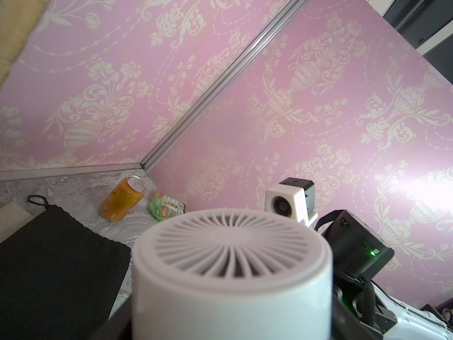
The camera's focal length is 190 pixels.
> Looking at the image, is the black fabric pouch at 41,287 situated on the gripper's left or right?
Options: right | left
left
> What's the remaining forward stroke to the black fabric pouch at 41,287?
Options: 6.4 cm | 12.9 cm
12.9 cm
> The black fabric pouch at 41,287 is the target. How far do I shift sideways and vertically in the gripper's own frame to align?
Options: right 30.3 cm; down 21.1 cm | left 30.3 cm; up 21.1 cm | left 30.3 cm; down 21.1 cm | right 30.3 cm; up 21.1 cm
left 30.3 cm; down 21.1 cm
